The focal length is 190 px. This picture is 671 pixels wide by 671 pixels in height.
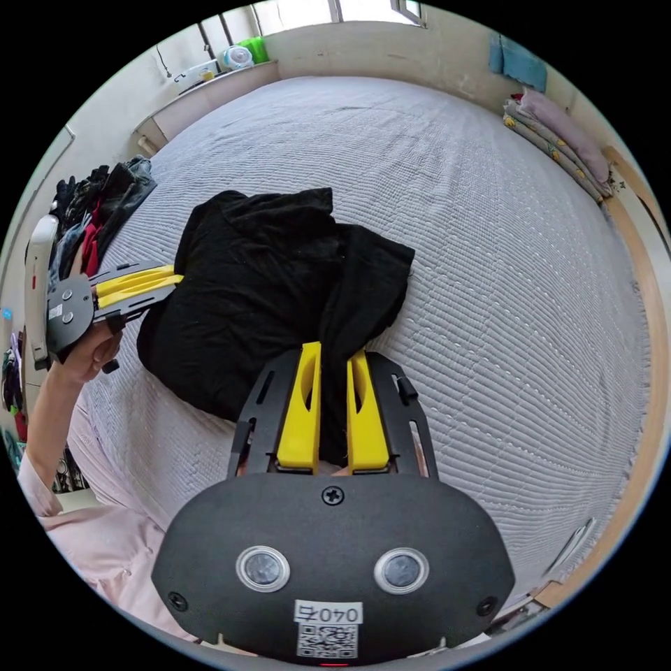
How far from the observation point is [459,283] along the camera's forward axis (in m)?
0.186

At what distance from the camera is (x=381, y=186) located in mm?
221

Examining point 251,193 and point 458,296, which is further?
point 251,193

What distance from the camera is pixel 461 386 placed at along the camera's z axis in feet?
0.545

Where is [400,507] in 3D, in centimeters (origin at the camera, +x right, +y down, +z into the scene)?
(1.7, 4.5, 4.0)

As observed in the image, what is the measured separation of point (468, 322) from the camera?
177 millimetres

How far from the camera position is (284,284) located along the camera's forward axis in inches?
6.00

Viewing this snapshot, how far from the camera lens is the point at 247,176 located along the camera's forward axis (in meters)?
0.251

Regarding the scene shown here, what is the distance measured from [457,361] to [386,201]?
0.712ft

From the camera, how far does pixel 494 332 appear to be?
0.172 metres

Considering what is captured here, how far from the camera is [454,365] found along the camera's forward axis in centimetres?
17.1

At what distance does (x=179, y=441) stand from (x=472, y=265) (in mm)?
400

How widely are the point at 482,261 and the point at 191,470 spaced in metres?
0.426

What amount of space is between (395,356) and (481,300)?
0.403ft

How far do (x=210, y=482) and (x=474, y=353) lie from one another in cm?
31.5

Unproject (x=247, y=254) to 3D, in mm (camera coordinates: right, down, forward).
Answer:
(-80, -78, 156)

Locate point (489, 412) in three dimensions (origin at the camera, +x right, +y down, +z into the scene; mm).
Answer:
(160, 74, 158)

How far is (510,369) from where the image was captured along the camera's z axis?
0.535 ft

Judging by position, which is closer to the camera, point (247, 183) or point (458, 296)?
point (458, 296)

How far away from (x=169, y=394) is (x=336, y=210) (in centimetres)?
30.5
